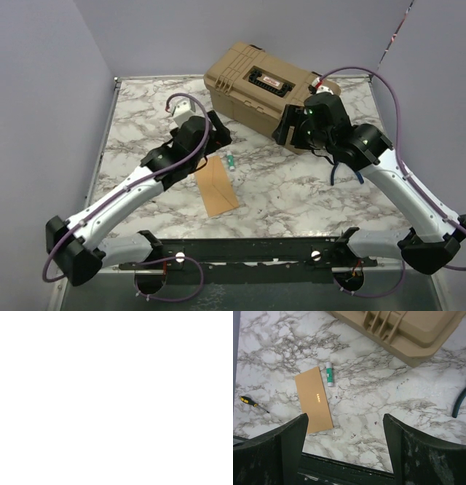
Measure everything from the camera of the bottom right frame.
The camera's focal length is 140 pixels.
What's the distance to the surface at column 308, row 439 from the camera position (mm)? Maybe 510 mm.
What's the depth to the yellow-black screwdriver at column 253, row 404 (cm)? Looks like 59.2 cm.
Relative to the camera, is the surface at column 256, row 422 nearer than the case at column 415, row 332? nope
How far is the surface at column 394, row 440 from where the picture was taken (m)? The camera is 0.112 m from the surface at column 394, row 440.
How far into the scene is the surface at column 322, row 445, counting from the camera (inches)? It's about 19.3 in away.
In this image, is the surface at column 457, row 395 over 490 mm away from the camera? nope
